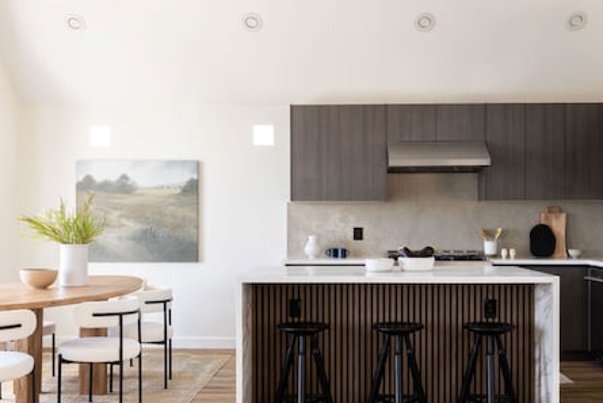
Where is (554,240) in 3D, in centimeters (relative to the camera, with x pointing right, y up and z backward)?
(254, -39, -642)

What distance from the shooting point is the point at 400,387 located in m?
3.78

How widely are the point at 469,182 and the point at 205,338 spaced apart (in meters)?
3.13

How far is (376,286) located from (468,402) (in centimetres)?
98

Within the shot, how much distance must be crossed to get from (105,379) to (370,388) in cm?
197

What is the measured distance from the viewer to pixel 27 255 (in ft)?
22.3

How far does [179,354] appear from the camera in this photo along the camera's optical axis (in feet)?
20.5

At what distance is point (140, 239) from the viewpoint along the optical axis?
6742mm

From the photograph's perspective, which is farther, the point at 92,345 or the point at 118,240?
the point at 118,240

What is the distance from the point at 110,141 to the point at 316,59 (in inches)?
90.3

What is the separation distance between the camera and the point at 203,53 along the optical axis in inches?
245

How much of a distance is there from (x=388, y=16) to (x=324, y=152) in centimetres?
137

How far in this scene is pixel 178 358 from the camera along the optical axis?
6.01m

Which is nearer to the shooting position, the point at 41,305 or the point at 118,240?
the point at 41,305

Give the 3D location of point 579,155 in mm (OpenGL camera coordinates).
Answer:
(2652, 441, -6142)

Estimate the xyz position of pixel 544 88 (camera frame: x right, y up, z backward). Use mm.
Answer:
(2377, 1101, -6351)

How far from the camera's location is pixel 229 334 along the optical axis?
670cm

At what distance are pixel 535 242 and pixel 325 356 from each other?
10.3 feet

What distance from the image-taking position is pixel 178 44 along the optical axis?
6.18 m

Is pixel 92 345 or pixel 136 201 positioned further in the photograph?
pixel 136 201

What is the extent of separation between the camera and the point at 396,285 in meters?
4.26
